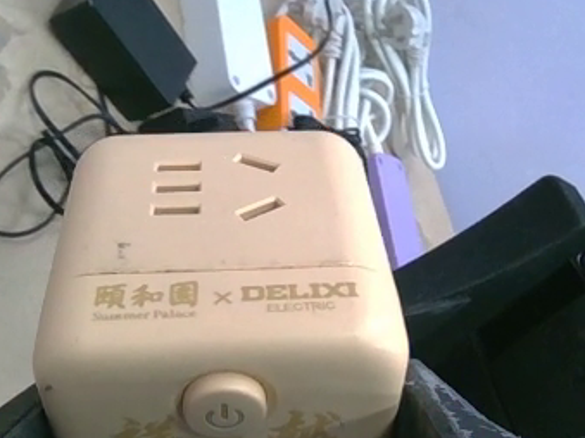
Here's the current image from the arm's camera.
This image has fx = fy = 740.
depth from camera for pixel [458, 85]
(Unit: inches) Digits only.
31.7
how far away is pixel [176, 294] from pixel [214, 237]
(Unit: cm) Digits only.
1.2
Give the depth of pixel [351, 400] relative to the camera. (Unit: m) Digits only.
0.111
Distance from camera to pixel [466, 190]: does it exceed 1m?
No.
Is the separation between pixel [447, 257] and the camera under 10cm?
No.
